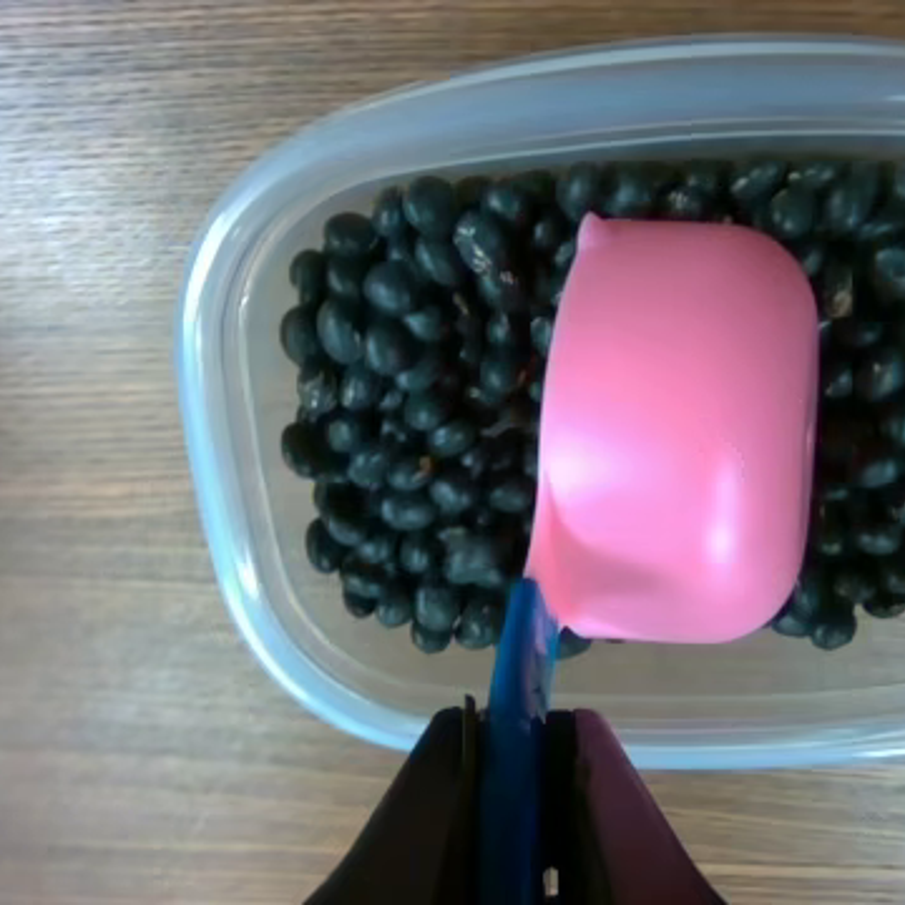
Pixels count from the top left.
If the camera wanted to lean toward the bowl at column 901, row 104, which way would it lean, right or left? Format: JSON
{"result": "right"}
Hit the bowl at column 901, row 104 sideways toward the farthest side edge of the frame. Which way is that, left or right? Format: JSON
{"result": "left"}
